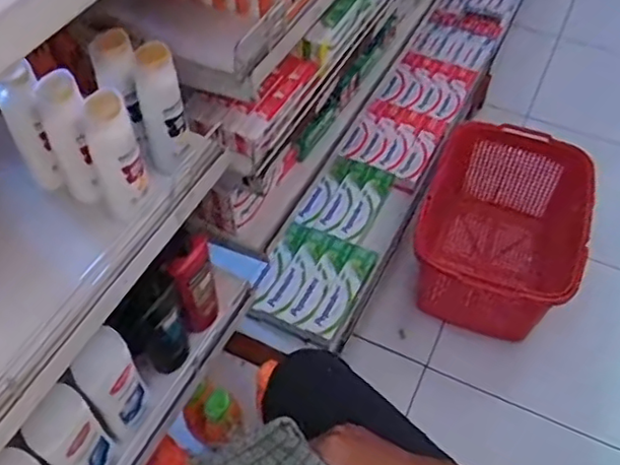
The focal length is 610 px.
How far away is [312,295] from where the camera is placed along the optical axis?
108.9 centimetres

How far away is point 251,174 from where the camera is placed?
734 millimetres

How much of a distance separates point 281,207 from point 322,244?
17.5 cm

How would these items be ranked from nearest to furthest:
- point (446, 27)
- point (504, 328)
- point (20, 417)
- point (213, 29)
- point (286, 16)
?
point (20, 417), point (286, 16), point (213, 29), point (504, 328), point (446, 27)

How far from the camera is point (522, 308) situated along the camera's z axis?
4.213 ft

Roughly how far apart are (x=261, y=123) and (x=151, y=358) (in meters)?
0.308

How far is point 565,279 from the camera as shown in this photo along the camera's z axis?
4.285ft

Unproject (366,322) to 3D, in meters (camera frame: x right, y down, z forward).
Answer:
(0.112, 0.178, 1.215)

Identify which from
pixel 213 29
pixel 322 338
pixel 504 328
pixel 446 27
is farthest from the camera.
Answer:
pixel 446 27

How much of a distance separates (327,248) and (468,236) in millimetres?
355

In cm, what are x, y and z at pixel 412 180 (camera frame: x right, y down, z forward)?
(21.4, -10.9, 127.8)

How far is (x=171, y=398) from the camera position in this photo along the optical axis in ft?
2.370

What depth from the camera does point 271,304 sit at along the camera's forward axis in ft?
3.543

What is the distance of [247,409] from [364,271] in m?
0.338

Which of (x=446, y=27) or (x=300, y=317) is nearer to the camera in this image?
(x=300, y=317)

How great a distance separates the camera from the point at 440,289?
4.299 ft

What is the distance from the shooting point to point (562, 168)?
4.105 ft

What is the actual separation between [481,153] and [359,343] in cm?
46.7

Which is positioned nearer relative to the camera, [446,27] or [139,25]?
[139,25]

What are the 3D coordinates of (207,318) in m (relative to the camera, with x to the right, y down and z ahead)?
(-0.126, 0.105, 0.754)

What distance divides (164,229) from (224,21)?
0.285 metres

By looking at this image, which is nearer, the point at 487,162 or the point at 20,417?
the point at 20,417

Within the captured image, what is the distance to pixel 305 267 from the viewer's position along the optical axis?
44.13 inches
